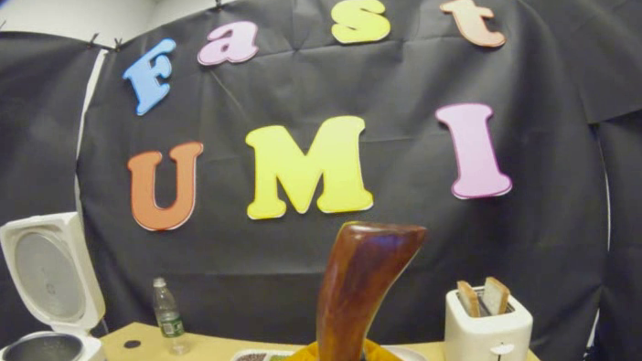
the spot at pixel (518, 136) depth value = 27.9 in
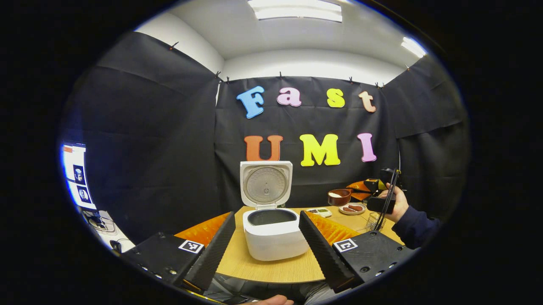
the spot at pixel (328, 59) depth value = 53.9 in
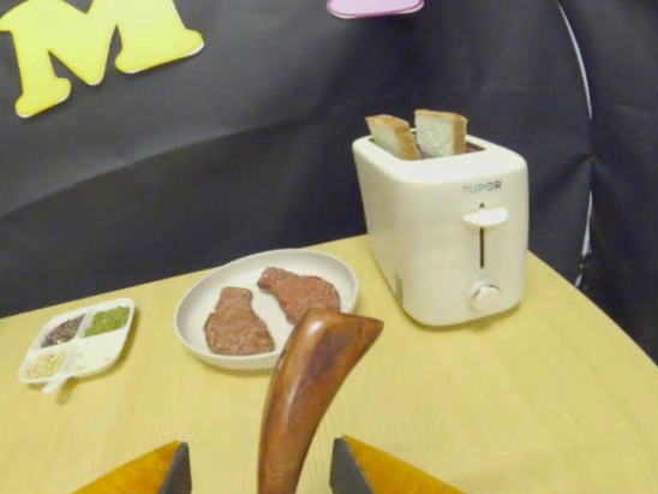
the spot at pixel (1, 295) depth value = 23.5 in
